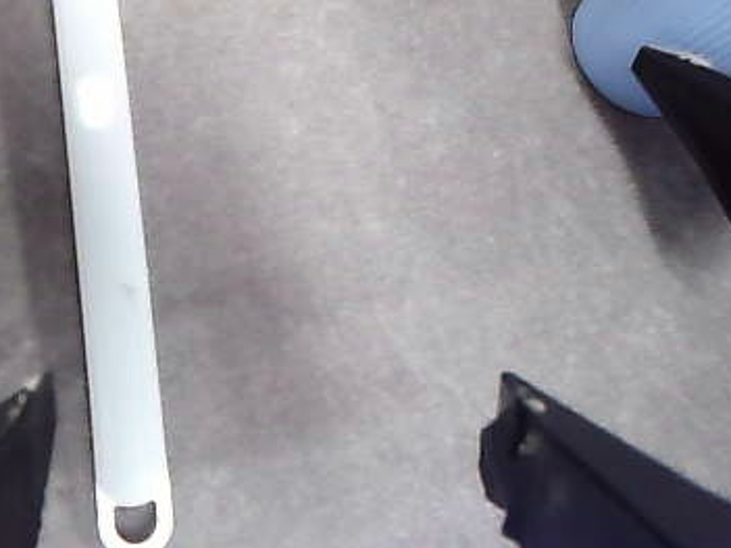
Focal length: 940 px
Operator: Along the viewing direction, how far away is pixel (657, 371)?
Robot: The camera is 33.1 centimetres from pixel (657, 371).
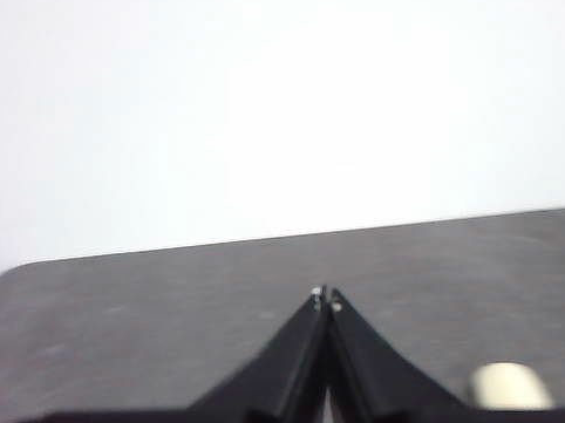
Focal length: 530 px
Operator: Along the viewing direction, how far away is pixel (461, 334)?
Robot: The camera is 58.5 centimetres from pixel (461, 334).
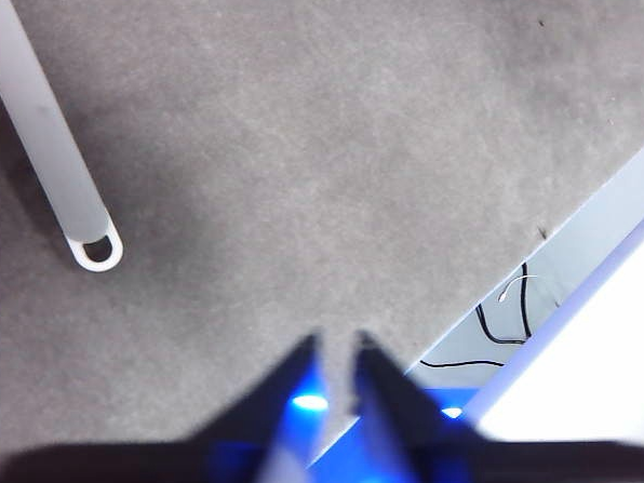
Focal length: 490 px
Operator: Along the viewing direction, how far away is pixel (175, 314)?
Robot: The camera is 22.6 centimetres from pixel (175, 314).
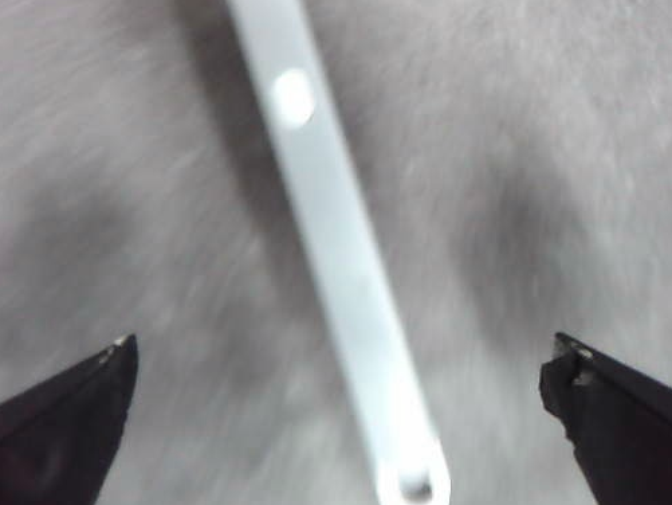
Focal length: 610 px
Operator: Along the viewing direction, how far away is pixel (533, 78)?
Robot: The camera is 19.8 centimetres from pixel (533, 78).
